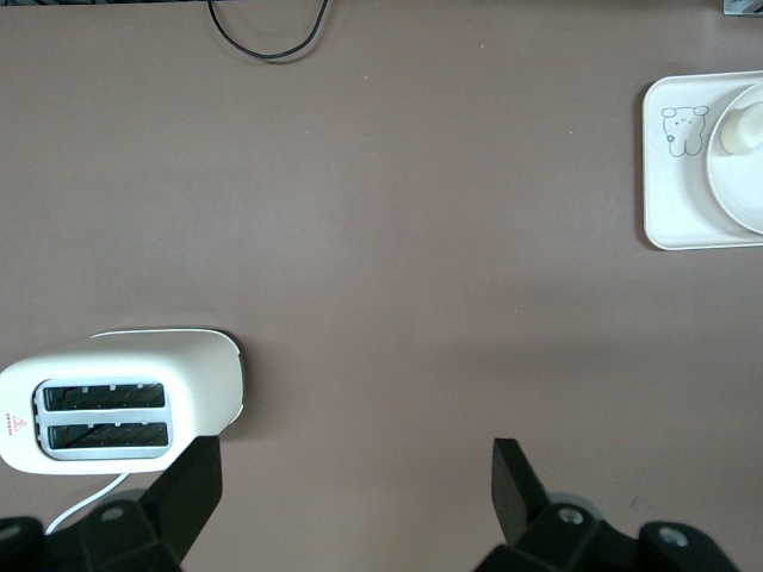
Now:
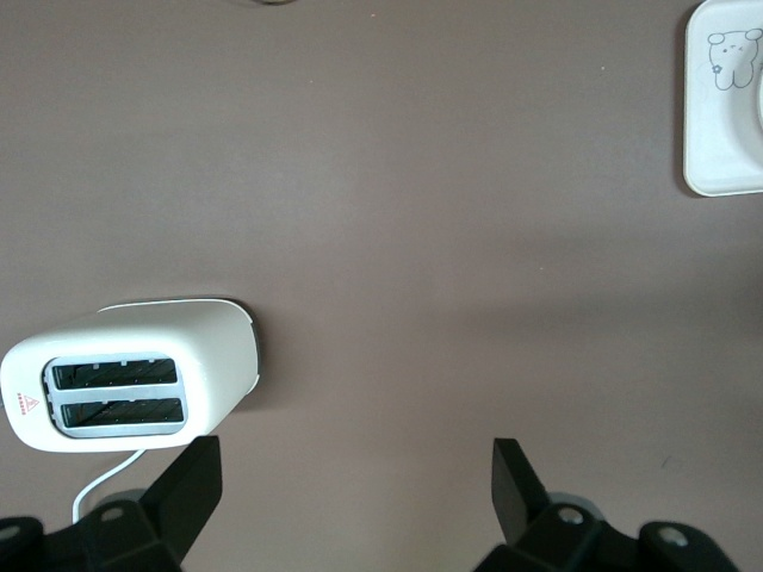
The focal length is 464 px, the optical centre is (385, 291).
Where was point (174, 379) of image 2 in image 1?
[162, 404]
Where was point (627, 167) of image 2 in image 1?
[594, 220]
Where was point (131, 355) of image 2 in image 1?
[122, 379]
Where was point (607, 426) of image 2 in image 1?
[577, 464]
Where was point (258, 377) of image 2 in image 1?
[242, 407]
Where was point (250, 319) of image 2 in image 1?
[238, 350]
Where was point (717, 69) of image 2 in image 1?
[670, 138]
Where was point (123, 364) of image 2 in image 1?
[112, 388]
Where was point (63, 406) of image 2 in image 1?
[50, 428]
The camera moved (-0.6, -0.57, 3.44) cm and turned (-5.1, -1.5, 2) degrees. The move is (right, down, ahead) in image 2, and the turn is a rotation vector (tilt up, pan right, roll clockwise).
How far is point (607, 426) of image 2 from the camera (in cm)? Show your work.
Match in image 1: (577, 464)
Lens distortion: small
Corrected for the turn = (577, 464) rotated by (5.1, 1.5, -2) degrees = (591, 413)
Disparity in x = 591 - 607 = -16 px
Pixels from centre = 591 - 385 = 206 px
Depth = (focal length × move right - pixels from centre × move ahead) / disparity = (464 × (-0.6) - 206 × 3.44) / (-16) = (-278.4 - 708.64) / (-16) = -987.04 / (-16) = 61.7 cm
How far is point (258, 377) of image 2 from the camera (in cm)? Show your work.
Match in image 1: (242, 407)
Lens distortion: small
Corrected for the turn = (242, 407) rotated by (5.1, 1.5, -2) degrees = (261, 368)
Disparity in y = 368 - 377 = -9 px, too small to triangulate
Estimated depth ≈ 61.5 cm
